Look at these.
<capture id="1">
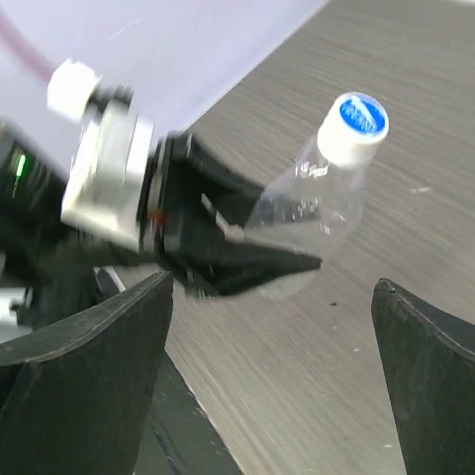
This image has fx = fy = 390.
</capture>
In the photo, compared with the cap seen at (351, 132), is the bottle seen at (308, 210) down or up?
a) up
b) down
b)
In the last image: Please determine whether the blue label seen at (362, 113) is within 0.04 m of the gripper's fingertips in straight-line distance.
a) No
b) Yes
a)
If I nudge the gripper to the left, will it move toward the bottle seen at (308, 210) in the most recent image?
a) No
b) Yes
a)
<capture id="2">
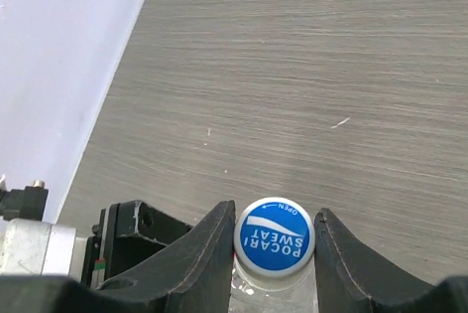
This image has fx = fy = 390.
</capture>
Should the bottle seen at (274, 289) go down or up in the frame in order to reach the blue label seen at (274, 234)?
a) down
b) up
b)
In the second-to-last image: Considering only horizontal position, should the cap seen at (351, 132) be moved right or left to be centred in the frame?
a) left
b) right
a)
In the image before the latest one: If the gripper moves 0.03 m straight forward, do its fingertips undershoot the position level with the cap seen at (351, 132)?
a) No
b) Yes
b)
